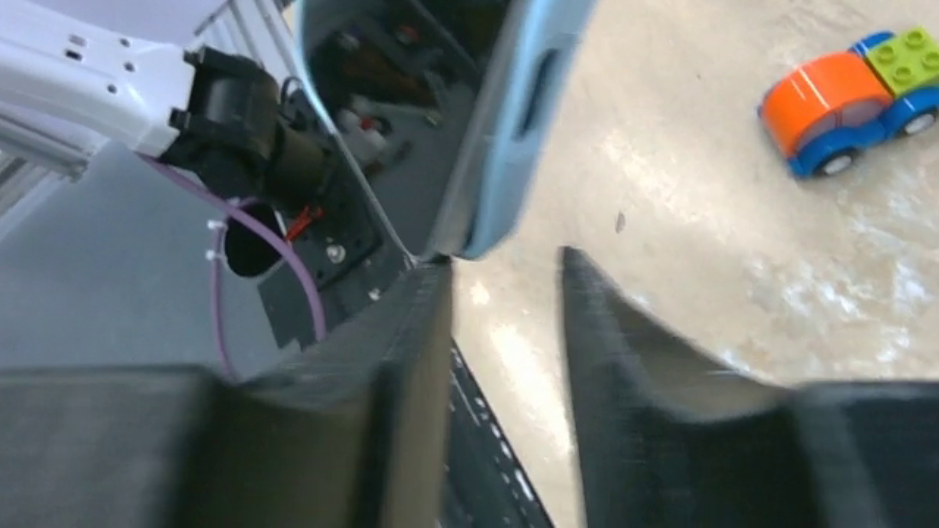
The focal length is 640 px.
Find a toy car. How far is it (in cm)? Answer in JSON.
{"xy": [867, 94], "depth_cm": 33.5}
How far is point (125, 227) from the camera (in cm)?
64.0
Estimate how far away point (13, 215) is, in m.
0.74
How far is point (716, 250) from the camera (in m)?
0.39
